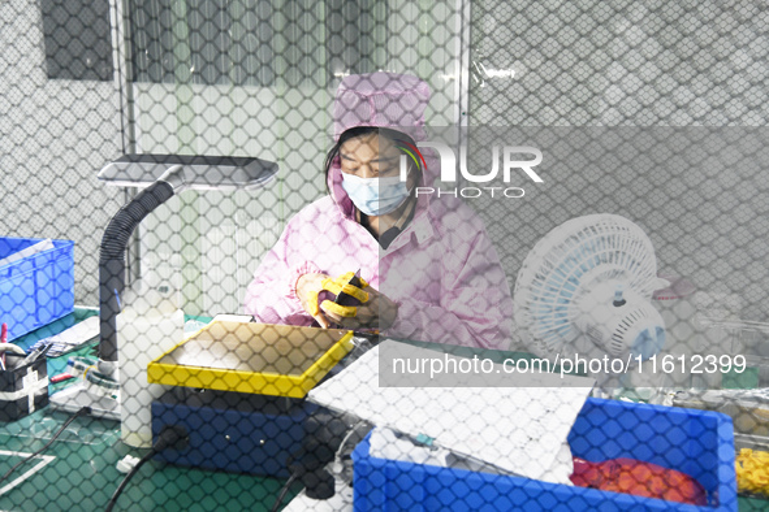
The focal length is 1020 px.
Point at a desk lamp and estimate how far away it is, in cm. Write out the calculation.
Location: (119, 235)
Endpoints: (67, 409), (191, 157)
Apparent size = √((191 − 67)² + (409 − 157)²) = 281 px
Actual size ≈ 52.3 cm
Depth = focal length × actual size ÷ apparent size = 1020 × 52.3 ÷ 281 = 189.8 cm
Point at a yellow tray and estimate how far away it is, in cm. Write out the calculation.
Location: (251, 359)
Endpoints: (147, 367), (350, 348)
Apparent size = √((350 − 147)² + (367 − 348)²) = 204 px
Actual size ≈ 35.7 cm
Depth = focal length × actual size ÷ apparent size = 1020 × 35.7 ÷ 204 = 178.5 cm
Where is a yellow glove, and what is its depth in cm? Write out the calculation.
Location: (337, 290)
Endpoints: (310, 306), (367, 285)
Apparent size = √((367 − 310)² + (306 − 285)²) = 61 px
Actual size ≈ 13.8 cm
Depth = focal length × actual size ÷ apparent size = 1020 × 13.8 ÷ 61 = 230.8 cm
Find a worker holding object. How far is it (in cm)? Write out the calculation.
Location: (385, 235)
Endpoints: (344, 79), (417, 339)
Apparent size = √((417 − 344)² + (339 − 79)²) = 270 px
Actual size ≈ 66.4 cm
Depth = focal length × actual size ÷ apparent size = 1020 × 66.4 ÷ 270 = 250.8 cm
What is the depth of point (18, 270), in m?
2.28
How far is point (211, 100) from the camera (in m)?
3.14
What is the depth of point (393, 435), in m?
1.63
